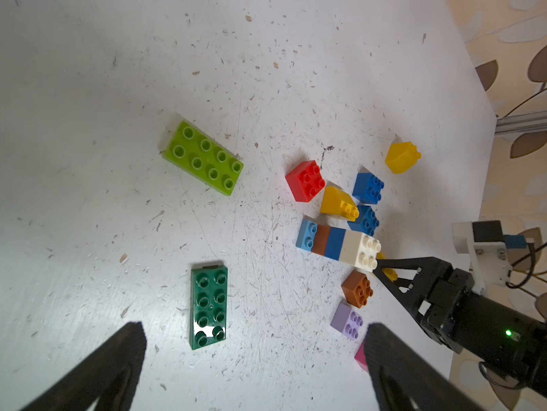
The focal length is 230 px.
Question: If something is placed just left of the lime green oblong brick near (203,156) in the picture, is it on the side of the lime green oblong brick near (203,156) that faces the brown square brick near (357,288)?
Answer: no

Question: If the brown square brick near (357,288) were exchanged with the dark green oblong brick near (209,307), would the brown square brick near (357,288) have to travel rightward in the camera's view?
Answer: no

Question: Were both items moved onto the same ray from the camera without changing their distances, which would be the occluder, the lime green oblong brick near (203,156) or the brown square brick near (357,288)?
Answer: the lime green oblong brick

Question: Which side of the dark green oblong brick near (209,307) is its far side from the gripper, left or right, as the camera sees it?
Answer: left

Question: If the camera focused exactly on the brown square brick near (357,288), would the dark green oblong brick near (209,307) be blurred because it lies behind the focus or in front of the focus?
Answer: in front of the focus

